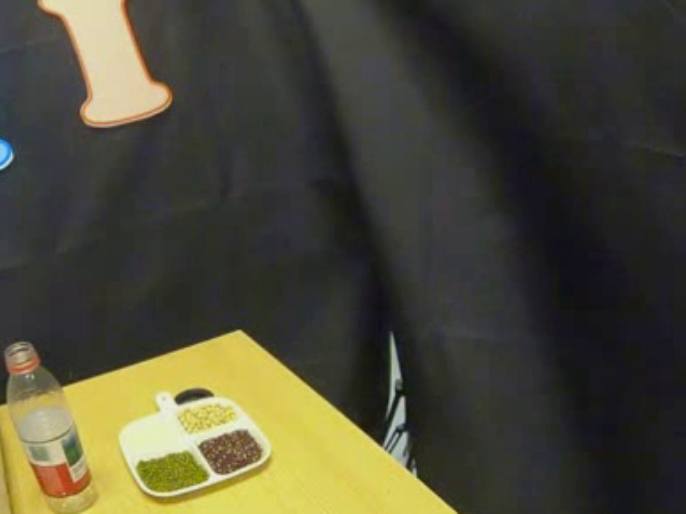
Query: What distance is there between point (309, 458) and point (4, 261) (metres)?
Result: About 0.557 m apart.
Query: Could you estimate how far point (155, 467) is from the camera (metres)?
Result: Its depth is about 0.547 m.
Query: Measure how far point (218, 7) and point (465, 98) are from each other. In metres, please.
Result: 0.452 m or so.
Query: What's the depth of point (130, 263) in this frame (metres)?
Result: It's about 0.866 m away.
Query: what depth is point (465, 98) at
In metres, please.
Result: Point (465, 98) sits about 0.763 m away.
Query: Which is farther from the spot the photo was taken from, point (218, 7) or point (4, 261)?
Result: Point (218, 7), I'd say.
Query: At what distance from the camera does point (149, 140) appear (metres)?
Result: 0.866 m from the camera.
